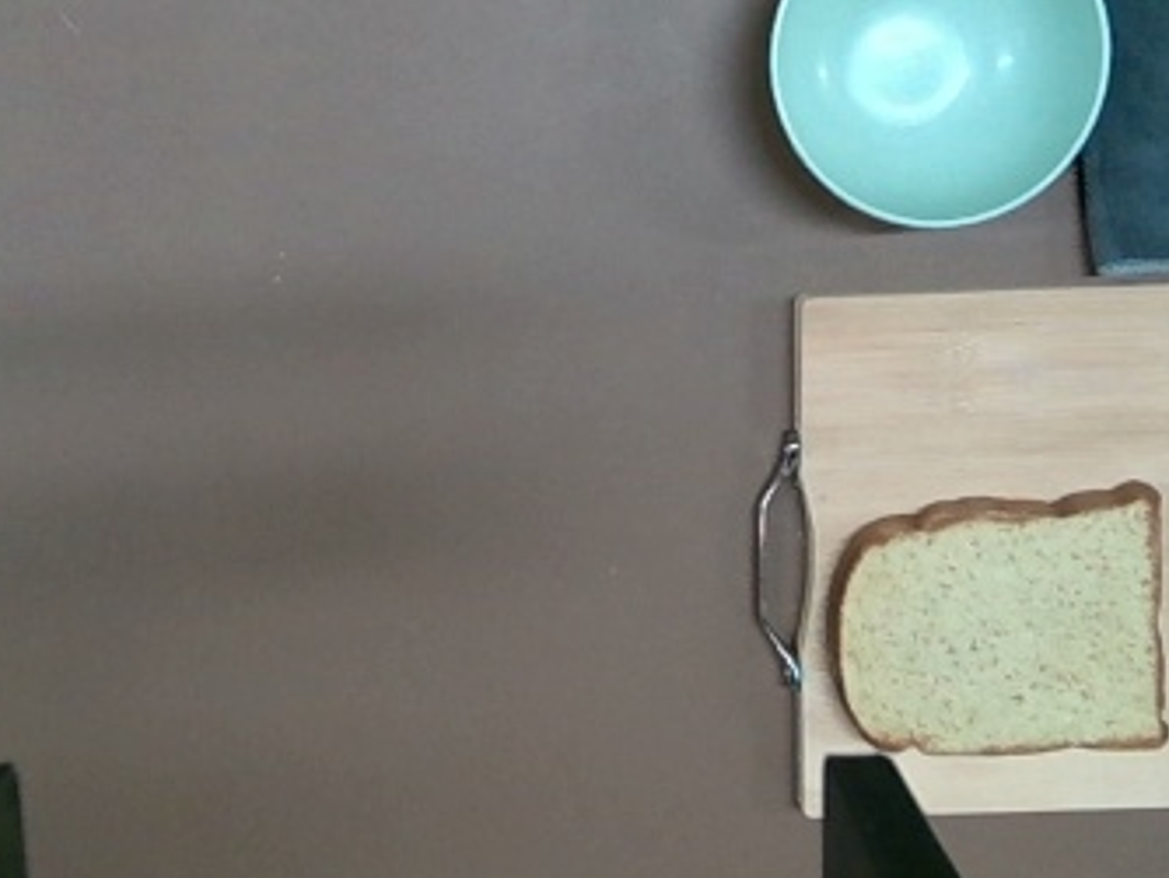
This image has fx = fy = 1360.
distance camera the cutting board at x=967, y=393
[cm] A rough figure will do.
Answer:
59 centimeters
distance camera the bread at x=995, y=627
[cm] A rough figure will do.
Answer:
60 centimeters
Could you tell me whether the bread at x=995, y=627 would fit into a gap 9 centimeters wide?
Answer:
no
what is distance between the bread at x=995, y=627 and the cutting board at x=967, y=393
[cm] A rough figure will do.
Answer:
11 centimeters
